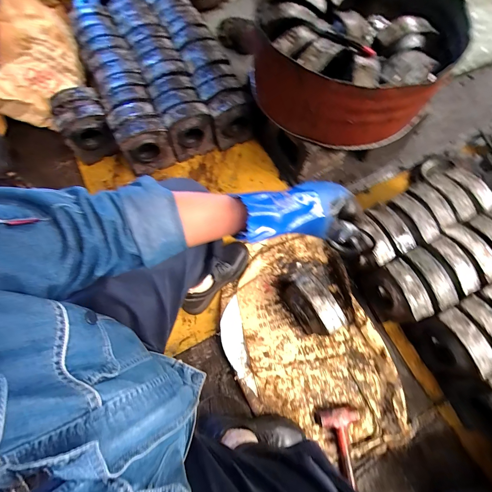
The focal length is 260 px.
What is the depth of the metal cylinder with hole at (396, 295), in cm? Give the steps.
Endpoints: (392, 261), (418, 321)
True size ≈ 18.7 cm
Size in pixels = √((418 - 392)² + (321 - 261)²) = 65 px
Depth = focal length · true size / size in pixels = 260 · 18.7 / 65 = 74.8 cm
